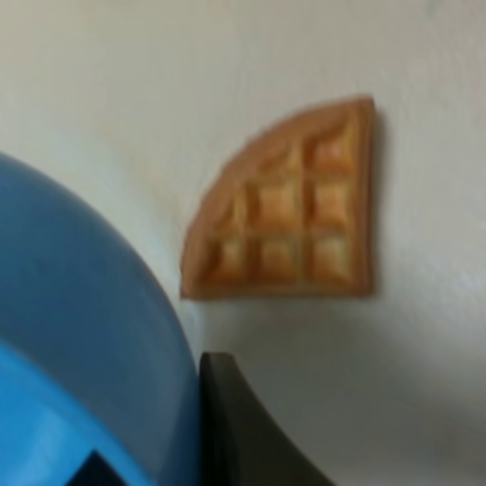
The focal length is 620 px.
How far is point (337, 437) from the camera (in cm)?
29.8
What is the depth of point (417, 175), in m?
0.274
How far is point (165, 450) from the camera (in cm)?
8.3
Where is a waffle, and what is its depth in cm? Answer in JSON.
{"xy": [279, 228], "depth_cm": 25.7}
